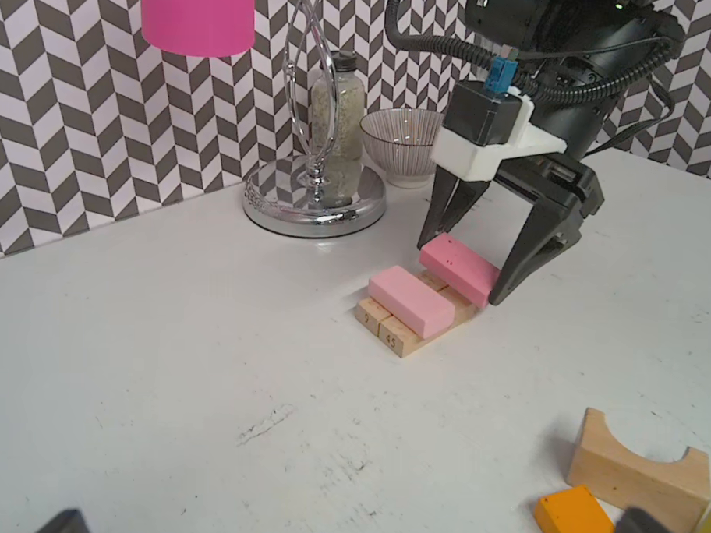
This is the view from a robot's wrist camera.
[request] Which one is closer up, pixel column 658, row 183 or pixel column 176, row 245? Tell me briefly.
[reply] Closer: pixel column 176, row 245
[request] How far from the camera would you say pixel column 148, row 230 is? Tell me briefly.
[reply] Roughly 49.1 centimeters.
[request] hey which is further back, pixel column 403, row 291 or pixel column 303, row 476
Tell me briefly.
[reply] It's pixel column 403, row 291.
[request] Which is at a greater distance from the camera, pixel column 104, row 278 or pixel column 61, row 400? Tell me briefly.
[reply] My answer is pixel column 104, row 278.
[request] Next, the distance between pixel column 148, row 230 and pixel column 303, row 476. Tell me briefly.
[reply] I'd say 29.6 centimeters.
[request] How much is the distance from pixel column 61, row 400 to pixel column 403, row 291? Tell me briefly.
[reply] Roughly 23.3 centimeters.
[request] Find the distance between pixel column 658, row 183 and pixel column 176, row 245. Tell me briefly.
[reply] roughly 53.4 centimeters
